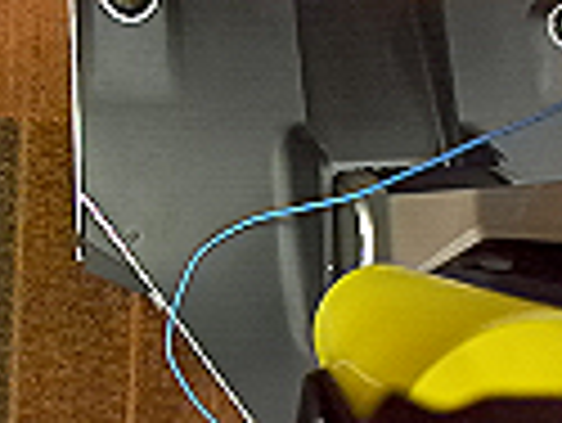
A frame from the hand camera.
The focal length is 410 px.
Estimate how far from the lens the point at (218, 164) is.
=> Approximately 16.6 in.
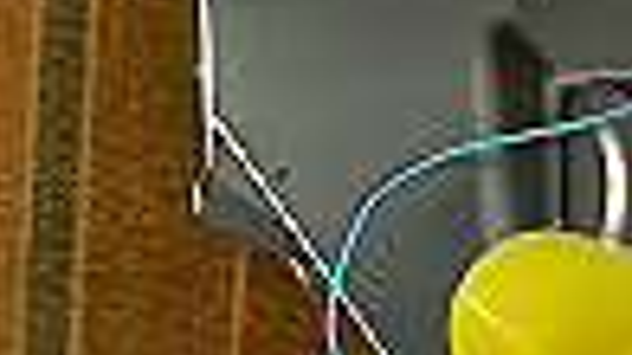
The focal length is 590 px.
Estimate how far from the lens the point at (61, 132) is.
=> Approximately 27.2 in.
